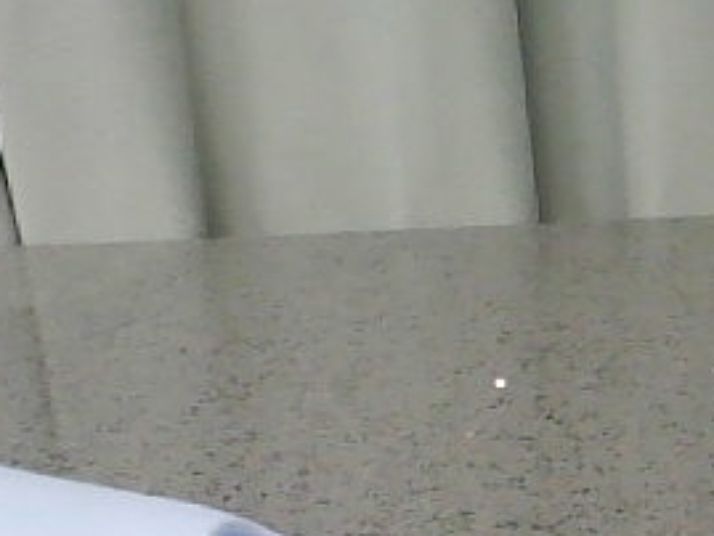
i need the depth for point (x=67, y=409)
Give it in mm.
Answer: 455 mm
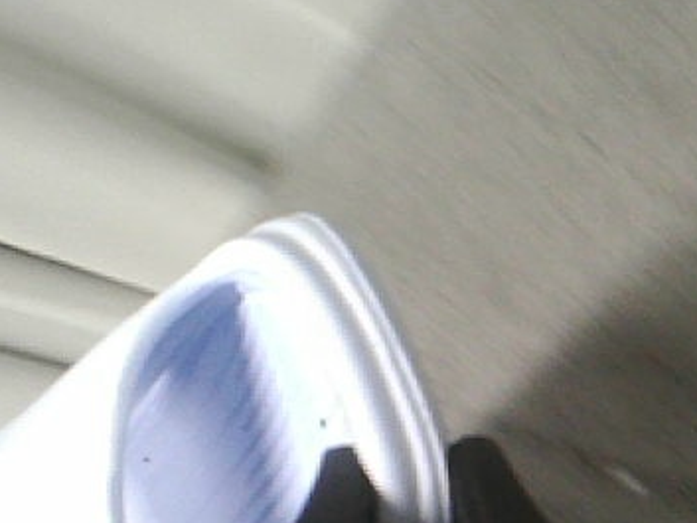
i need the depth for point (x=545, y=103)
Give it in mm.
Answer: 363 mm
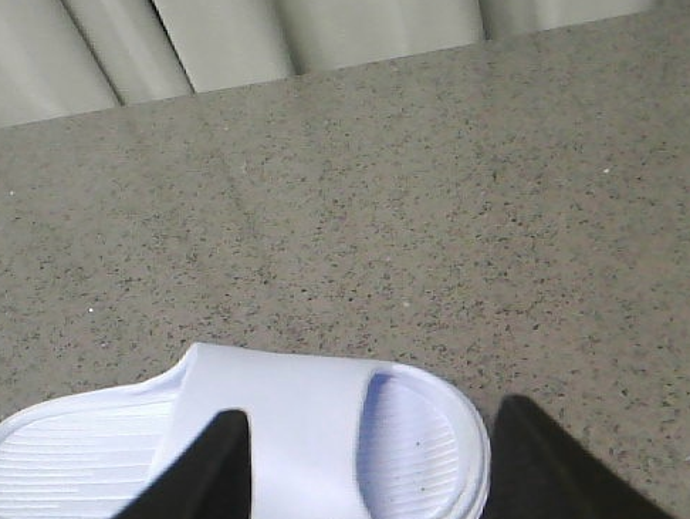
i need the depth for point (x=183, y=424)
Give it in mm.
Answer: 270 mm
